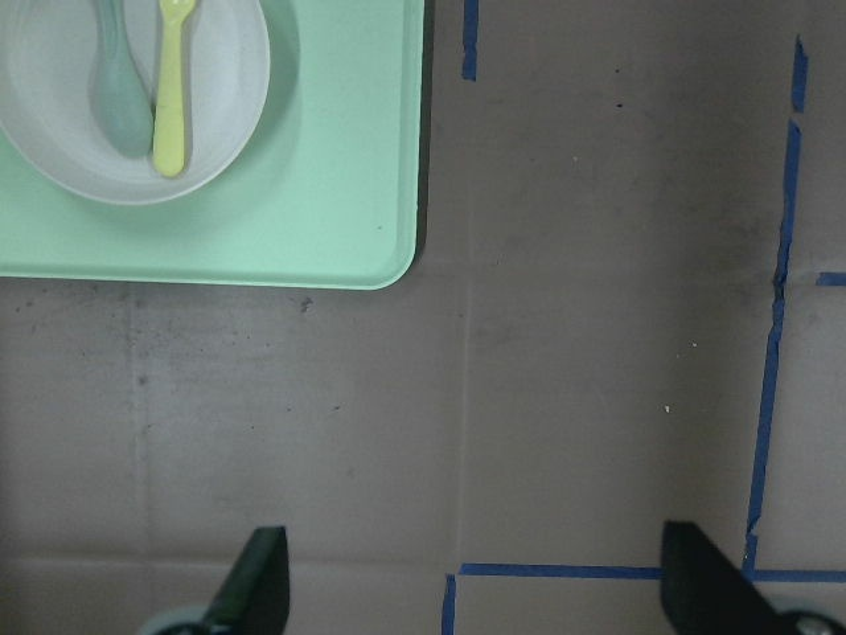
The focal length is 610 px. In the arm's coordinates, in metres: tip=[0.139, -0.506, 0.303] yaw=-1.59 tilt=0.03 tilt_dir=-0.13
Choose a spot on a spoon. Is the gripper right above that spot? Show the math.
Spoon: at (122, 105)
Spot straight below the gripper: (444, 367)
Offset right in the picture ~ -0.221 m
Offset up in the picture ~ 0.194 m
Picture right, in the arm's axes = (cos(yaw), sin(yaw)) = (cos(-1.59), sin(-1.59)) = (-0.019, -1.000)
Picture up, in the arm's axes = (-sin(yaw), cos(yaw)) = (1.000, -0.019)
Move = offset right * picture right + offset up * picture up = -0.221 * (-0.019, -1.000) + 0.194 * (1.000, -0.019) = (0.198, 0.217) m
Target = tip + move = (0.139, -0.506) + (0.198, 0.217) = (0.337, -0.289) m
Length of the move = sqrt(0.198**2 + 0.217**2) = 0.294 m
Lined up (within 0.02 m)? 0.294 >= 0.02, so no
